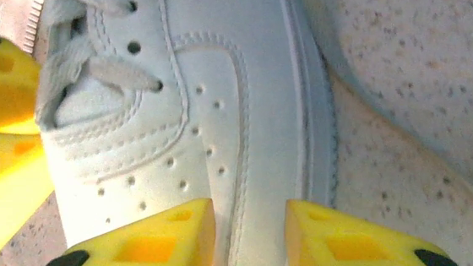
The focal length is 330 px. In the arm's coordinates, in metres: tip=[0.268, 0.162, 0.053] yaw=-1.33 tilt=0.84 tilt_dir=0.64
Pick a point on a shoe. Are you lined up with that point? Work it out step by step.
Shoe: at (185, 90)
Spot straight below the gripper: (262, 214)
Gap right in the image ≈ -0.015 m
Gap up in the image ≈ 0.036 m
Image right, in the arm's axes = (cos(yaw), sin(yaw)) = (cos(-1.33), sin(-1.33)) = (0.238, -0.971)
Image up, in the arm's axes = (-sin(yaw), cos(yaw)) = (0.971, 0.238)
Move = gap right · image right + gap up · image up = -0.015 · (0.238, -0.971) + 0.036 · (0.971, 0.238) = (0.031, 0.023) m
New position = tip + move = (0.268, 0.162) + (0.031, 0.023) = (0.299, 0.185) m
Distance to move = √(0.031² + 0.023²) = 0.039 m
Lined up (within 0.02 m)? 0.039 ≥ 0.02, so no
